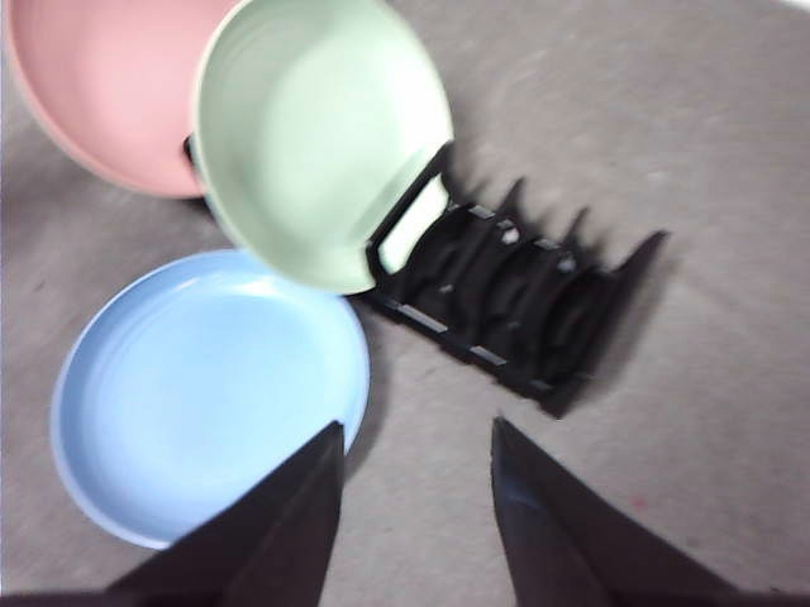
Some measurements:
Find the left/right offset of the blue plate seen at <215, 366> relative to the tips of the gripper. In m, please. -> 0.14 m left
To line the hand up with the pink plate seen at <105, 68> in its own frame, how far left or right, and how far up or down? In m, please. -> 0.22 m left, then 0.08 m up
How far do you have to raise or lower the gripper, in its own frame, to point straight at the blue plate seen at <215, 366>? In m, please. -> 0.11 m down
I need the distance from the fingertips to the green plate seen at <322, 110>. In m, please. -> around 0.33 m
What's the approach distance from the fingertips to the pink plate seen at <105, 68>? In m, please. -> around 0.35 m
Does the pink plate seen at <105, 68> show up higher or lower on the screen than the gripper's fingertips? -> higher
